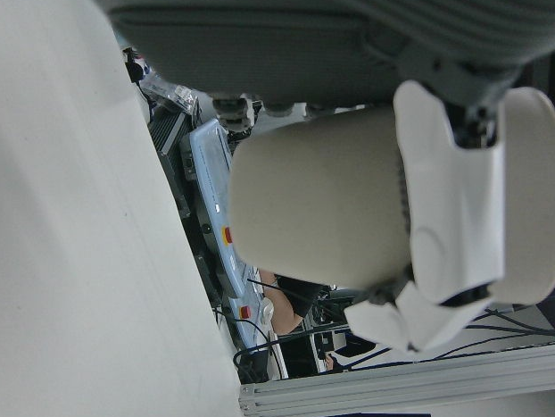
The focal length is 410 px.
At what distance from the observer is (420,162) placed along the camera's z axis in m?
0.08

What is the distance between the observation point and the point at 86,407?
1.001ft

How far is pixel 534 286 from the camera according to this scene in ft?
0.33

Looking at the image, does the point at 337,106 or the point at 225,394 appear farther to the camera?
the point at 225,394

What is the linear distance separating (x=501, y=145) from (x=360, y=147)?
0.04m

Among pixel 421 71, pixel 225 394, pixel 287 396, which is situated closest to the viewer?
pixel 421 71

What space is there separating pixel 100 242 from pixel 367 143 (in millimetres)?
310

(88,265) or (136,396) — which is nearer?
(88,265)

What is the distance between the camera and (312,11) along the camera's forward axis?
75 mm

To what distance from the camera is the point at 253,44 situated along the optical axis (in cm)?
8.1

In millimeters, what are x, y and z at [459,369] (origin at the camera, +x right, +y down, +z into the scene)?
(276, 245, 628)

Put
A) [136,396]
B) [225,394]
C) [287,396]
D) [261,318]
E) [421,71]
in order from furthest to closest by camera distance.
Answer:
1. [261,318]
2. [287,396]
3. [225,394]
4. [136,396]
5. [421,71]

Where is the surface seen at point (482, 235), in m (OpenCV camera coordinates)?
(0.040, 0.005, 0.080)

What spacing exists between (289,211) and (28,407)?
9.51 inches

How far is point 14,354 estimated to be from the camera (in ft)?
0.82

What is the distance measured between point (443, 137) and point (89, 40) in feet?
1.37

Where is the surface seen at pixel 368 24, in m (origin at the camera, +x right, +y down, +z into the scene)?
(0.017, -0.034, 0.076)

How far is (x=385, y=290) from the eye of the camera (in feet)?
0.35

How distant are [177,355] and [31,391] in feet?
0.73

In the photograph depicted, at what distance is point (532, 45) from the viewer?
2.44 inches

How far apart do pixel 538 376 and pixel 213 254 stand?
531 millimetres

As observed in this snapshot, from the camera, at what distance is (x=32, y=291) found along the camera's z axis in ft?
0.90

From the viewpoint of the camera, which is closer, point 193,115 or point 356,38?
point 356,38
